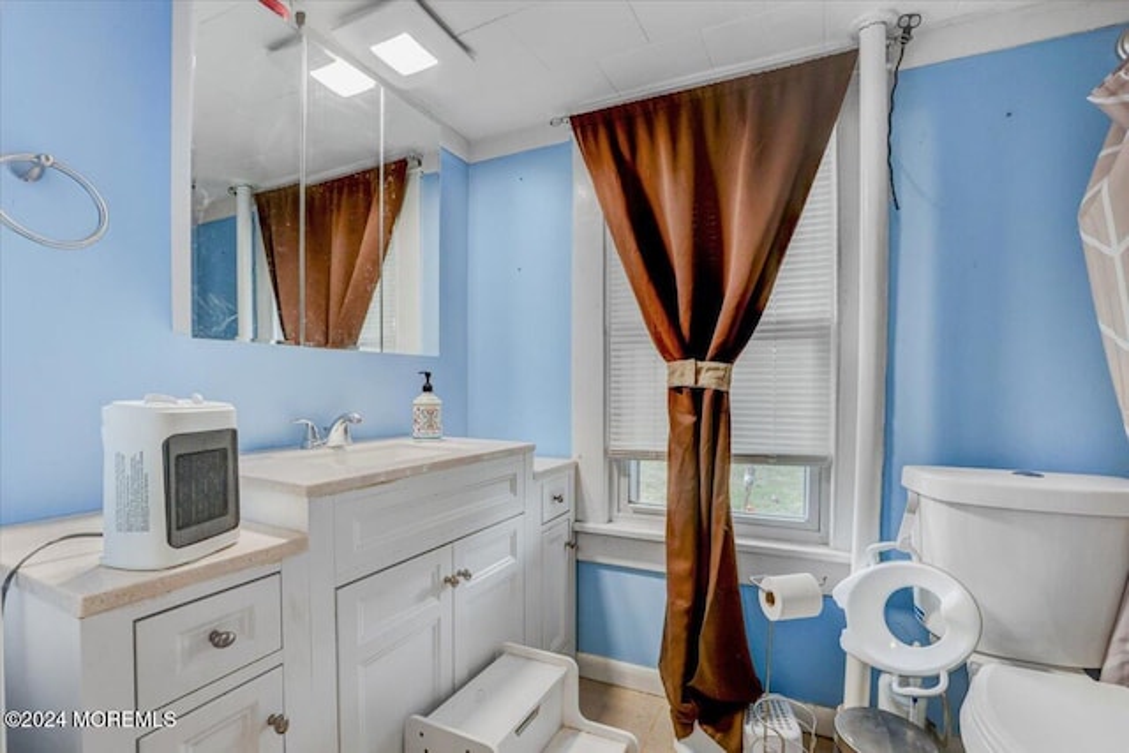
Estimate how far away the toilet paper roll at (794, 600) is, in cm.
133.6
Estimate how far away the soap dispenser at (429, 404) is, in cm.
175.6
